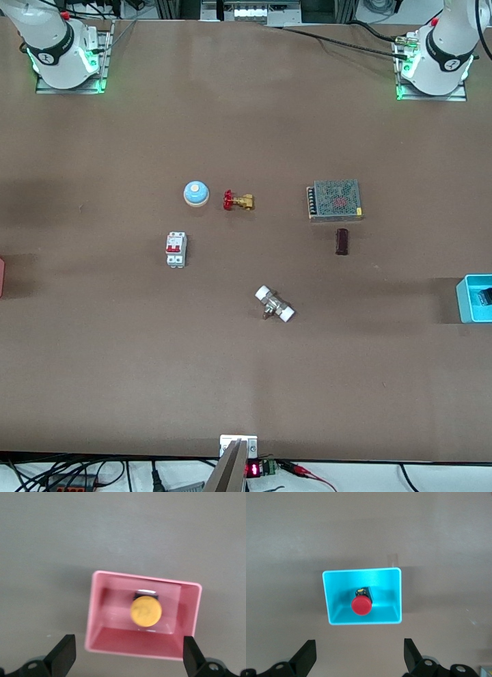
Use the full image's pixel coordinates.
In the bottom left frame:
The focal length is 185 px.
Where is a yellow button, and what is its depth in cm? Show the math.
Location: (145, 610)
Opposite edges: (130, 611), (161, 611)
Size in pixels = 161 - 130 = 31 px
Real size ~ 3.9 cm
Depth = focal length * real size / size in pixels = 185 * 3.9 / 31 = 23.3 cm
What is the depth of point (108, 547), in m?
0.303
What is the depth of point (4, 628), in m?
0.300
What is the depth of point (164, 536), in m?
0.308
